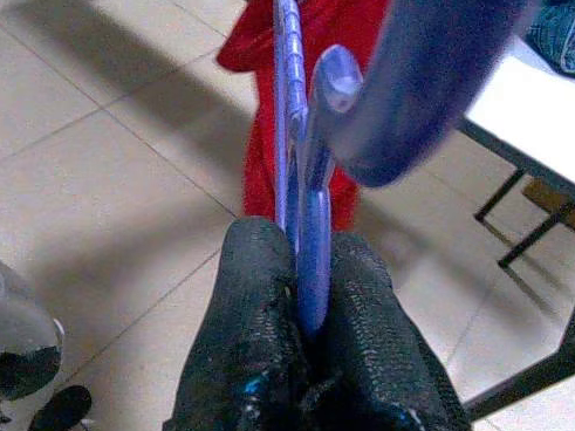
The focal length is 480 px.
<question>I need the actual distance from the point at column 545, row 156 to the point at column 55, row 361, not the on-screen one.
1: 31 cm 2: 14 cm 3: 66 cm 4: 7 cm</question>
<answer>3</answer>
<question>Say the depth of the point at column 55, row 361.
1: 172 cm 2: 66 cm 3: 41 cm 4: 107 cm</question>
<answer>2</answer>
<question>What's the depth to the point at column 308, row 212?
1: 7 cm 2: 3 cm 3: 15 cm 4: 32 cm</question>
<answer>1</answer>
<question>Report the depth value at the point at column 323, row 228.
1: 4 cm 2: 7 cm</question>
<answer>2</answer>
